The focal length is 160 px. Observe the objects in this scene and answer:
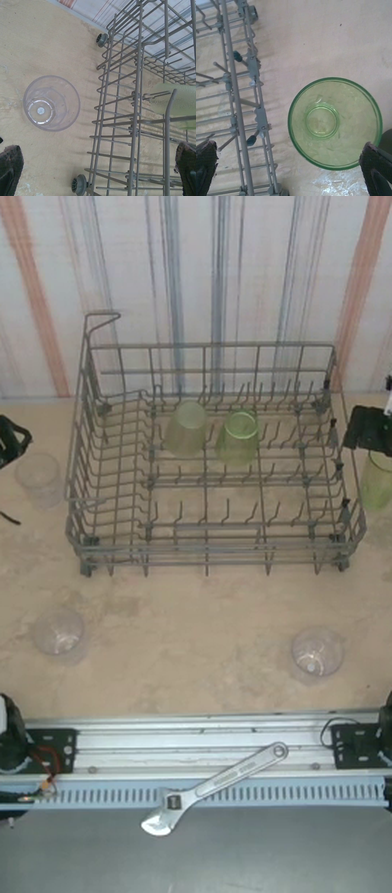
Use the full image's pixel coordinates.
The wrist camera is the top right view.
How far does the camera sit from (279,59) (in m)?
0.306

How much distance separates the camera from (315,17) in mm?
313

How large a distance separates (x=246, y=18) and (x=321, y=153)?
0.690 ft

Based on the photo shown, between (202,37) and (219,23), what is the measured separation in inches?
3.13

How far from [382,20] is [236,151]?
0.359 metres

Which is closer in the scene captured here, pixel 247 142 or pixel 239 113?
pixel 239 113

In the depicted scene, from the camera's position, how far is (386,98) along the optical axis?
0.280 metres

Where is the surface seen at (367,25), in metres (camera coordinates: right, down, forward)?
(0.137, -0.135, 0.301)

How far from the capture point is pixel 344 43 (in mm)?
300

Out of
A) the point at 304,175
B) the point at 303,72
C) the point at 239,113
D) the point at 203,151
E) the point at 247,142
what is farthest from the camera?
the point at 303,72

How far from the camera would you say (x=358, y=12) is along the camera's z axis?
307 mm

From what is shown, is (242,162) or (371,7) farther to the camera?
(371,7)

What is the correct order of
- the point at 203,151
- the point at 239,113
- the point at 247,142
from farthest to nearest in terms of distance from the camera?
1. the point at 247,142
2. the point at 239,113
3. the point at 203,151

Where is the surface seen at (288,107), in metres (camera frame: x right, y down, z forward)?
(-0.010, 0.017, 0.291)

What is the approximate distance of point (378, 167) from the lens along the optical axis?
0.262ft

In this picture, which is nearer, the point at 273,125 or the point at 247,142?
the point at 247,142

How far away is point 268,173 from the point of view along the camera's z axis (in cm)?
27.1

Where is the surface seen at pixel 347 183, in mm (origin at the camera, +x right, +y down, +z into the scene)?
(87, 140, 265)

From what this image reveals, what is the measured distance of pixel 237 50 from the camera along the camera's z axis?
0.314 meters

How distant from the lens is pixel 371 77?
28.7cm

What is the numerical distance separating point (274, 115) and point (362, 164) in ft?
0.695

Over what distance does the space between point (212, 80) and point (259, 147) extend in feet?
0.518

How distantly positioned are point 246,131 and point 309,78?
0.490 feet
